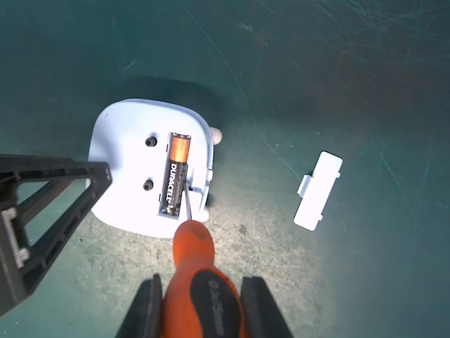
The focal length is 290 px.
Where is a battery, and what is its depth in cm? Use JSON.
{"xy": [179, 141], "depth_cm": 20.5}
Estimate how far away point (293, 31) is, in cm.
23.1
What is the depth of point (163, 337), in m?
0.07
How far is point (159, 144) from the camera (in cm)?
21.0
